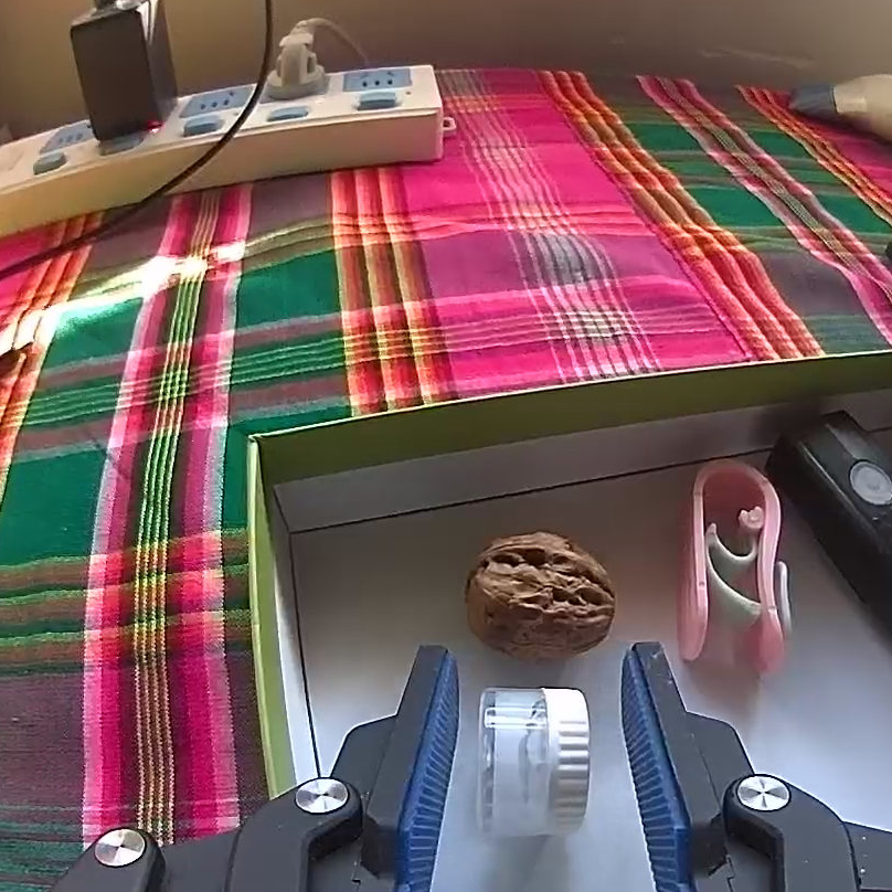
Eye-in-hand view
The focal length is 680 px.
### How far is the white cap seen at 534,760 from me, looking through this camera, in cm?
10.6 cm

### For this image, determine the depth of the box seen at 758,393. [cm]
16.3 cm

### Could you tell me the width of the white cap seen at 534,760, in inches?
0.7 in

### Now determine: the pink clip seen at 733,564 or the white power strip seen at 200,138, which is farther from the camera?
the white power strip

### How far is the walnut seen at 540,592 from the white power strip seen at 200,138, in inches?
10.1 in

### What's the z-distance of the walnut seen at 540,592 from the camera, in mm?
127 mm

